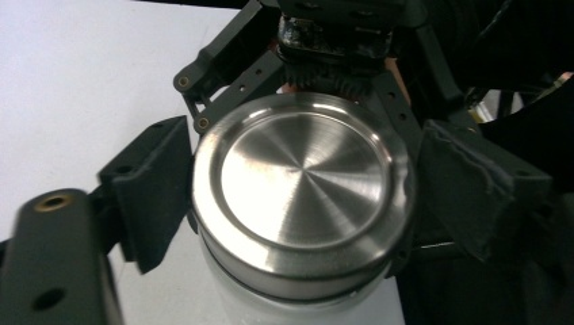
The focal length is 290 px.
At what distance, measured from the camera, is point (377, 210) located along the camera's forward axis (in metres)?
0.084

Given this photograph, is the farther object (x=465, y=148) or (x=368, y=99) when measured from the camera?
(x=368, y=99)

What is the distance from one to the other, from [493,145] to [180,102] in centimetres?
30.2

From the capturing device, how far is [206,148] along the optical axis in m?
0.095

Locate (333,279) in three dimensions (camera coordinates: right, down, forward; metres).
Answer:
(0.013, 0.031, 0.079)

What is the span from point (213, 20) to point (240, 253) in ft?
1.413

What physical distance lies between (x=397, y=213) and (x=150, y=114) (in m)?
0.289

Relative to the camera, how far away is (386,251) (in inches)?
3.11

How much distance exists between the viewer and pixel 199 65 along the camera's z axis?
0.144 metres

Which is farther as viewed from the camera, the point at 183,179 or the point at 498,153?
the point at 183,179

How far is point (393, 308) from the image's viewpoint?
0.209 metres

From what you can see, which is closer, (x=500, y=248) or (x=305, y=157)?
(x=500, y=248)

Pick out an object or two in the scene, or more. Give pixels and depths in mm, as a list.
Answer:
- lid [302, 197]: 86 mm
- white container [271, 301]: 90 mm

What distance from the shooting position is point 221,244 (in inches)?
3.13

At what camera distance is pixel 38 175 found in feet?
0.821

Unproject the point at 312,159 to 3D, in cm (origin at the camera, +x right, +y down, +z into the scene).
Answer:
(0.8, -0.1, 9.3)

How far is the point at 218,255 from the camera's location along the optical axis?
3.25 inches

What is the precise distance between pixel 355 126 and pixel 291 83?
5.2 centimetres
